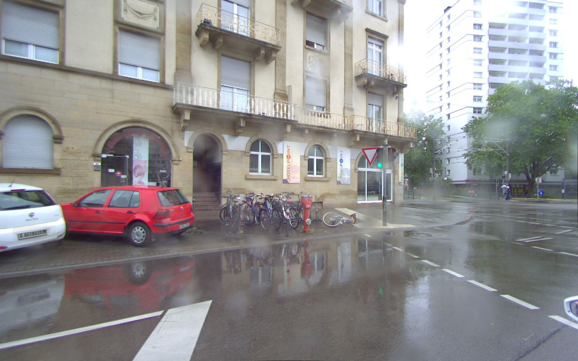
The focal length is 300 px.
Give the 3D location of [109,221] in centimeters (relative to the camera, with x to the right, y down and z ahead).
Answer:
(-455, 94, 742)

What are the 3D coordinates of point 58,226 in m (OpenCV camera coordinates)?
(-5.16, 0.94, 6.56)

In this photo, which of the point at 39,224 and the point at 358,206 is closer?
the point at 39,224

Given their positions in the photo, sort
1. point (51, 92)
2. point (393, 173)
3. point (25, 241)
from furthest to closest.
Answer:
point (393, 173) → point (51, 92) → point (25, 241)

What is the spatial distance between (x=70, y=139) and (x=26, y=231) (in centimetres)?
646

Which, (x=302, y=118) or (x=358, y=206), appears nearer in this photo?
(x=302, y=118)

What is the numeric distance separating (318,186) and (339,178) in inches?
66.3

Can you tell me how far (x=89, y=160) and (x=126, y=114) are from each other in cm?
225

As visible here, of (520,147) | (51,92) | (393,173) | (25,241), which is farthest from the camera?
(520,147)

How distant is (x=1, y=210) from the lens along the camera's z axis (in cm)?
571

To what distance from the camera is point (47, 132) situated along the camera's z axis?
1090 cm

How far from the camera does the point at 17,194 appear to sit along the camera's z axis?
6.00m

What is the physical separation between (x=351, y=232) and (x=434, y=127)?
72.5 m

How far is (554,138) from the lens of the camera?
48.4m

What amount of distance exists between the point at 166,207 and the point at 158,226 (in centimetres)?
50

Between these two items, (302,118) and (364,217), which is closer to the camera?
(364,217)

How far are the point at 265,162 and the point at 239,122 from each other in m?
3.38

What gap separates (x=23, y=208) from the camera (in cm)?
601

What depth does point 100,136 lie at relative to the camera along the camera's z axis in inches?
458

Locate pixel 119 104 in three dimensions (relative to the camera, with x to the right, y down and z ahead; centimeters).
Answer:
(-692, -305, 1198)

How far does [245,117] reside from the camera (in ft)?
47.8

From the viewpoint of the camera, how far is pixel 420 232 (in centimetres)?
967

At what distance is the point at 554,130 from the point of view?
4737cm
